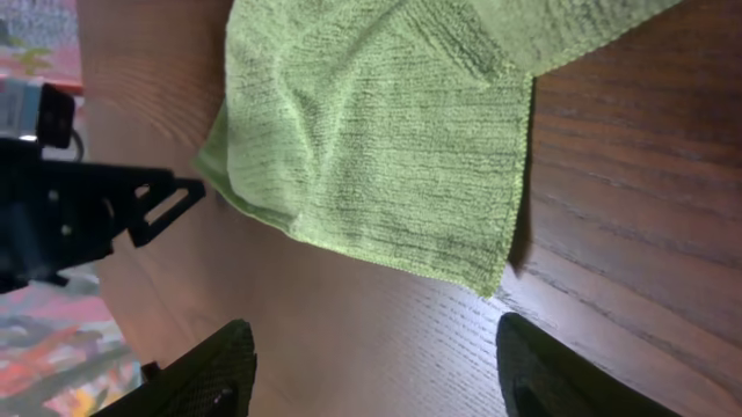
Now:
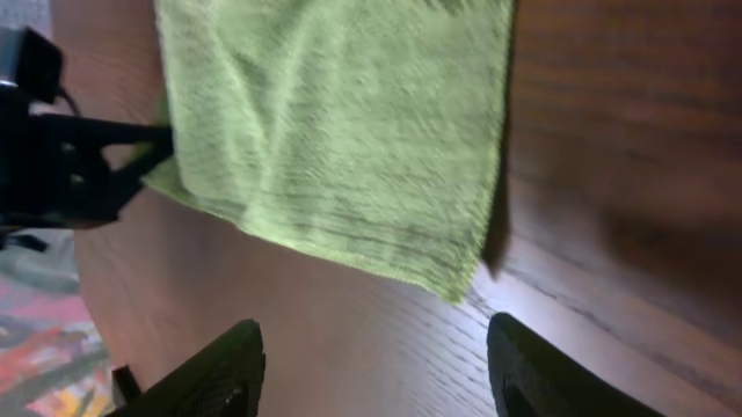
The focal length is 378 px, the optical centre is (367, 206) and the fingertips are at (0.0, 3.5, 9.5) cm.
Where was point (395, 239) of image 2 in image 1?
[436, 246]
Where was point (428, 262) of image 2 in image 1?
[465, 265]
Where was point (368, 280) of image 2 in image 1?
[409, 280]
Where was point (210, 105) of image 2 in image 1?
[265, 130]
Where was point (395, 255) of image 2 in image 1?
[436, 259]
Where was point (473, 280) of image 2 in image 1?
[502, 279]
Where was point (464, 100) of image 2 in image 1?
[495, 140]
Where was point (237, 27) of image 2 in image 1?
[300, 70]
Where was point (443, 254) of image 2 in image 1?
[478, 259]
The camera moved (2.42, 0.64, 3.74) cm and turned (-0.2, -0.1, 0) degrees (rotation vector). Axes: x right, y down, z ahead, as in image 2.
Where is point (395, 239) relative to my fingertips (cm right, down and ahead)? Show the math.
Same point in image 1: (436, 246)
Lens distortion: small
Corrected for the turn = (436, 246) rotated by (0.2, 0.1, 0) degrees = (437, 245)
Parallax in x = 437 - 395 = 42 px
Pixels from centre = 437 - 367 = 70 px
Depth = (focal length * move right - pixels from centre * move ahead) / parallax = (378 * 2.42 - 70 * 3.74) / 42 = (914.76 - 261.8) / 42 = 652.96 / 42 = 15.5 cm
Right of the camera = (x - centre x) * depth / focal length = (395 - 367) * 15.5 / 378 = 1.1 cm
Down from the camera = (y - centre y) * depth / focal length = (239 - 206) * 15.5 / 378 = 1.4 cm
Offset = (right, down, depth) - fingertips = (1.1, 1.4, 15.5) - (0.0, 3.5, 9.5) = (1.1, -2.1, 6.0) cm
Between the fingers? no
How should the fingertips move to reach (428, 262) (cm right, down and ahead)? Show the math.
Same point in image 1: (465, 265)
Lens distortion: small
Corrected for the turn = (465, 265) rotated by (0.2, 0.1, 0) degrees = (466, 264)
Parallax in x = 466 - 428 = 38 px
Pixels from centre = 466 - 367 = 99 px
Depth = (focal length * move right - pixels from centre * move ahead) / parallax = (378 * 2.42 - 99 * 3.74) / 38 = (914.76 - 370.26) / 38 = 544.5 / 38 = 14.3 cm
Right of the camera = (x - centre x) * depth / focal length = (428 - 367) * 14.3 / 378 = 2.3 cm
Down from the camera = (y - centre y) * depth / focal length = (262 - 206) * 14.3 / 378 = 2.1 cm
Offset = (right, down, depth) - fingertips = (2.3, 2.1, 14.3) - (0.0, 3.5, 9.5) = (2.3, -1.4, 4.8) cm
Between the fingers? no
